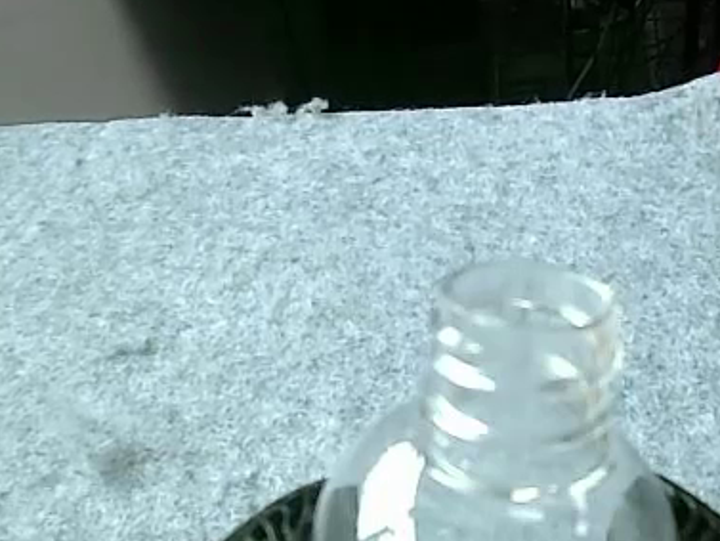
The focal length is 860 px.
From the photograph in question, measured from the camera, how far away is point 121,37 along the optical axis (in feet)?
3.66

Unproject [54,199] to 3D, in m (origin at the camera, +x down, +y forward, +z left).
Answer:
(-0.030, 0.396, 0.130)

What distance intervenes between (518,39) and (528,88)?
0.605 ft

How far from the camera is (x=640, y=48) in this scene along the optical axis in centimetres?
184.6

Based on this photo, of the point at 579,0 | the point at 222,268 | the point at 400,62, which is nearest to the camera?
the point at 222,268

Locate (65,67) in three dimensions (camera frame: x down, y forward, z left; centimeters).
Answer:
(-21.7, 100.3, 31.5)

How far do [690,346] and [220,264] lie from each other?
6.94 inches

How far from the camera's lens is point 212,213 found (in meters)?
0.37

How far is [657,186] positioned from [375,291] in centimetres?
11.9

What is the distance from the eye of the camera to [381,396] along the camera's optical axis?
0.27m

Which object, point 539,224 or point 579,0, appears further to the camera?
point 579,0

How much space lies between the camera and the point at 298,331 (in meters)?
0.30

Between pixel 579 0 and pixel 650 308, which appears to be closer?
pixel 650 308

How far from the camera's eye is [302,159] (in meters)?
0.39

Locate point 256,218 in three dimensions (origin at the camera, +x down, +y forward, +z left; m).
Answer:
(-0.020, 0.357, 0.041)

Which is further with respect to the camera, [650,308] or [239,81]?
[239,81]

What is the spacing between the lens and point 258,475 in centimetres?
25.4

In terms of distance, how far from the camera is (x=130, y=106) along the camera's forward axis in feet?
3.71

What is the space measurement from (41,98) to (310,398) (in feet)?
2.56

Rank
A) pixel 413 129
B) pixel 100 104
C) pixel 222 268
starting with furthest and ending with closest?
pixel 100 104 > pixel 413 129 > pixel 222 268

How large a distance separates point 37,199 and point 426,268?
0.19m

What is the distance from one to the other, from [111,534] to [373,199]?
165mm

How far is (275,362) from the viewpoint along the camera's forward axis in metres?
0.29
